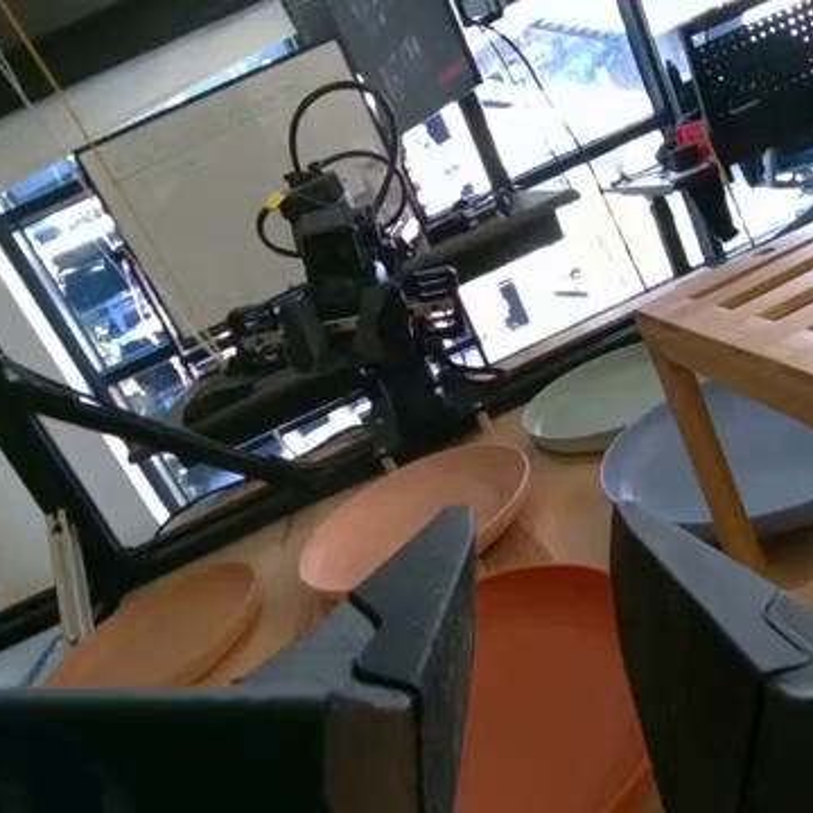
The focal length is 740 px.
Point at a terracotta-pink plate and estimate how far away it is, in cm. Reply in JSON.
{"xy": [473, 475], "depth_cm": 64.6}
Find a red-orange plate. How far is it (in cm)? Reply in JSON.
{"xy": [554, 757], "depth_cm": 32.8}
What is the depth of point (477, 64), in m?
1.106
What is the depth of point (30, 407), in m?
0.703
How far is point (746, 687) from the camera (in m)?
0.064
